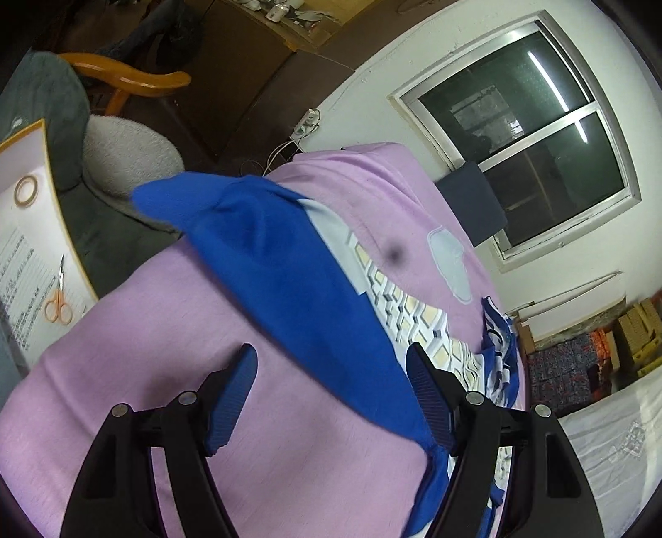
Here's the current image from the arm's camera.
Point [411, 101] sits 110.8 centimetres from the camera.
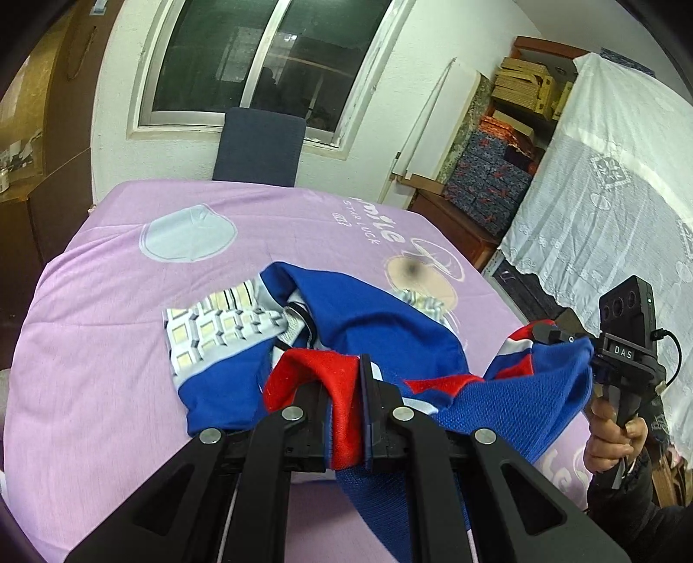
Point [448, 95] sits 107.4 centimetres from the camera.
